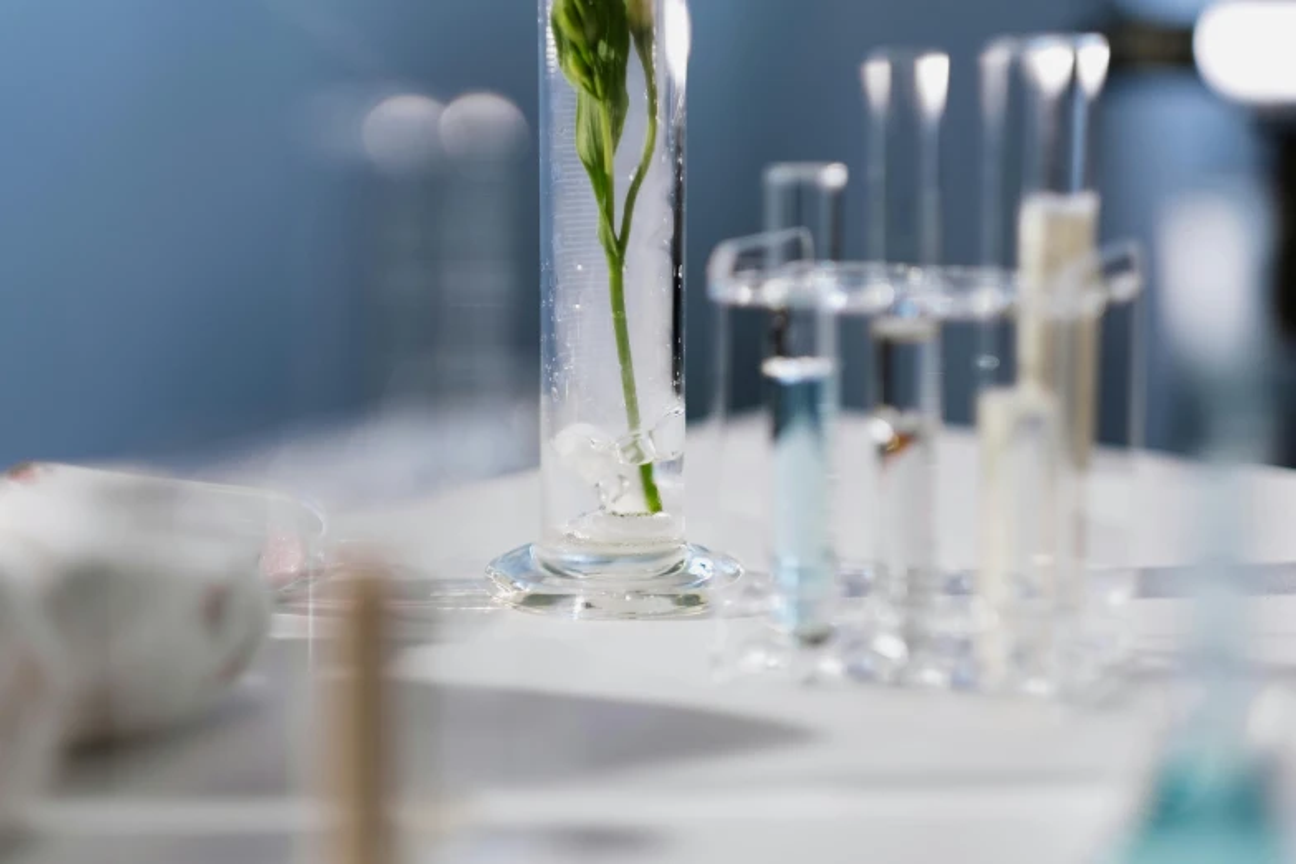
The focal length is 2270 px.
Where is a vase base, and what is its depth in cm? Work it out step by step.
Pixel: (609, 585)
Edge pixels: (494, 585), (739, 575)
Apparent size = √((739 − 494)² + (585 − 575)²) = 245 px
Actual size ≈ 6.4 cm
Depth = focal length × actual size / apparent size = 2270 × 6.4 / 245 = 59.3 cm
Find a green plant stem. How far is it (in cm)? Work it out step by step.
Pixel: (621, 312)
Edge pixels: (604, 110), (651, 510)
Apparent size = √((651 − 604)² + (510 − 110)²) = 403 px
Actual size ≈ 10.4 cm
Depth = focal length × actual size / apparent size = 2270 × 10.4 / 403 = 58.6 cm
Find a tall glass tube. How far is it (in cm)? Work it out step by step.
Pixel: (1041, 336)
Edge pixels: (997, 664), (1041, 38)
Apparent size = √((1041 − 997)² + (664 − 38)²) = 628 px
Actual size ≈ 14.0 cm
Depth = focal length × actual size / apparent size = 2270 × 14.0 / 628 = 50.6 cm
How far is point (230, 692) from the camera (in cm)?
49.5
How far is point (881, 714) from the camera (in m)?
0.504
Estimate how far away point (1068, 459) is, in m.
0.502
